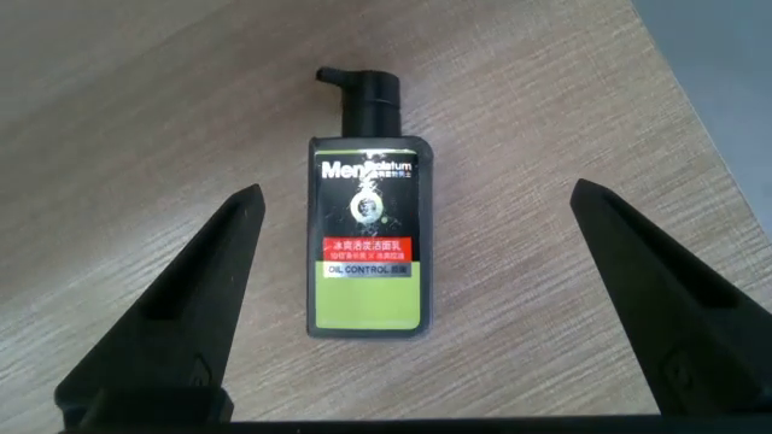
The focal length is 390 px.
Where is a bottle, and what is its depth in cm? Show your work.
Location: (368, 164)
Edges: (369, 337), (371, 72)
Span in pixels = sqrt((371 - 369)^2 + (337 - 72)^2) = 265 px
True span: about 13.0 cm
Depth = focal length * true span / span in pixels = 390 * 13.0 / 265 = 19.1 cm
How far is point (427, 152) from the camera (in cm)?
19.2
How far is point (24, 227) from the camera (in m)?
0.25
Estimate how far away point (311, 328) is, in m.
0.19
